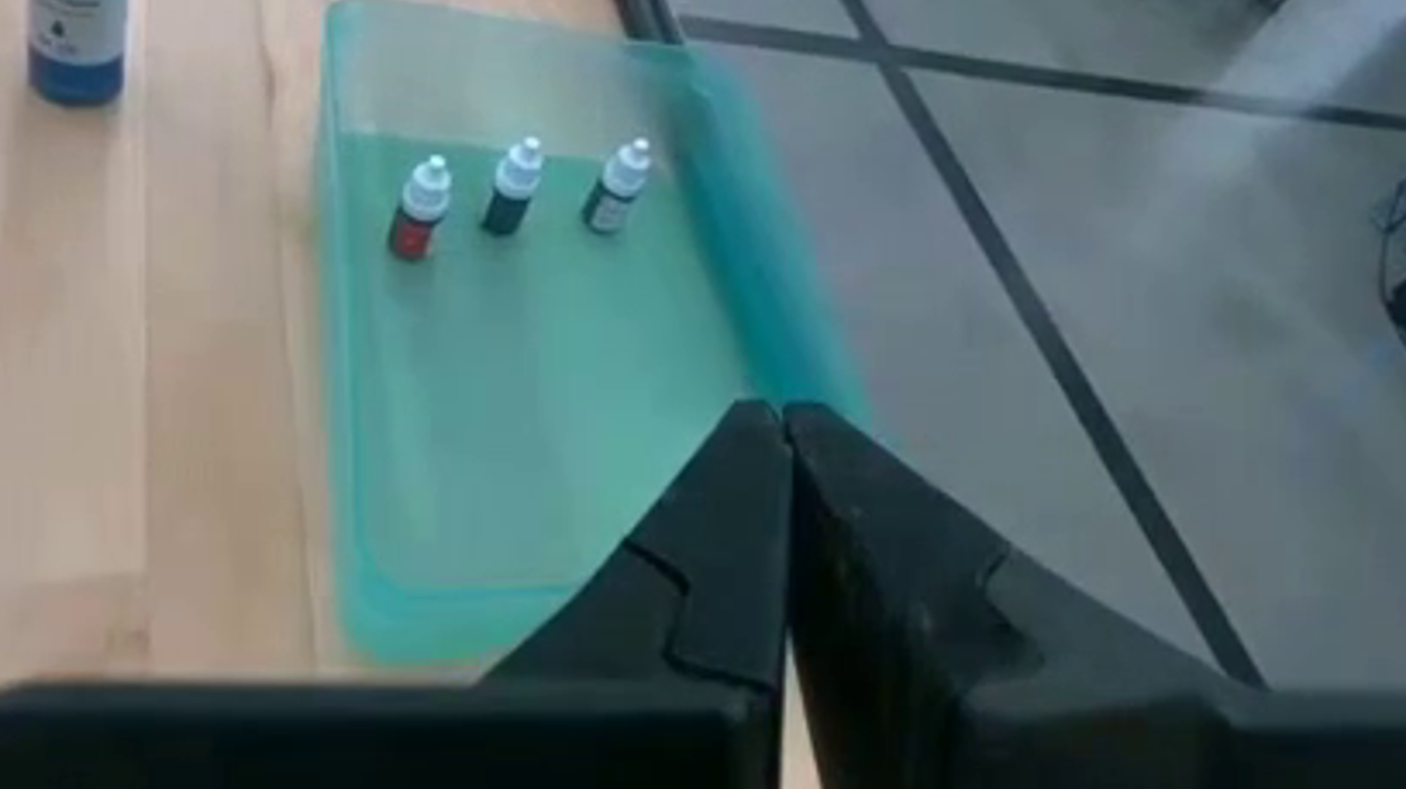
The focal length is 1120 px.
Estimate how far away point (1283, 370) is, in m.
2.280
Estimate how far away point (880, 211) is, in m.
2.117
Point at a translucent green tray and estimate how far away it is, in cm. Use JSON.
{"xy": [549, 353], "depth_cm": 45.1}
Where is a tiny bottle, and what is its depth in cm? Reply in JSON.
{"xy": [618, 191], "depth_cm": 49.0}
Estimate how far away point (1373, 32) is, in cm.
381.6
